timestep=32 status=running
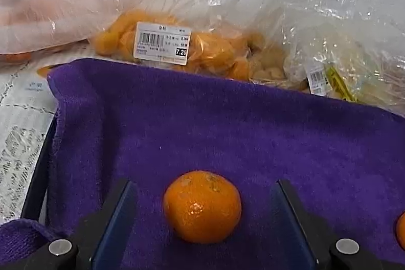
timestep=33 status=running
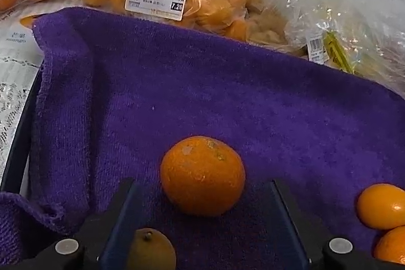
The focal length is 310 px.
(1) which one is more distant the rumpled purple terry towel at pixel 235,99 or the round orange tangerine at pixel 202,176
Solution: the rumpled purple terry towel
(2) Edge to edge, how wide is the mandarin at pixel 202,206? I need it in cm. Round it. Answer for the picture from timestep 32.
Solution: 4cm
